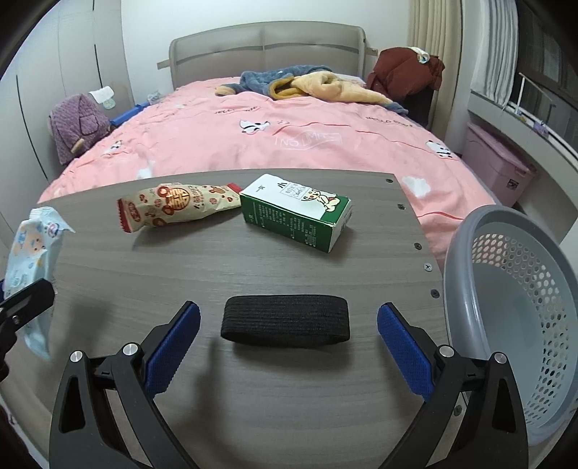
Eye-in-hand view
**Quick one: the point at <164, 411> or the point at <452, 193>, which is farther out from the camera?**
point at <452, 193>

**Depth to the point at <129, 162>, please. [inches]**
18.4

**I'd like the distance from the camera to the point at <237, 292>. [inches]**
5.7

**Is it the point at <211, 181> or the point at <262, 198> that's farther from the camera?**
point at <211, 181>

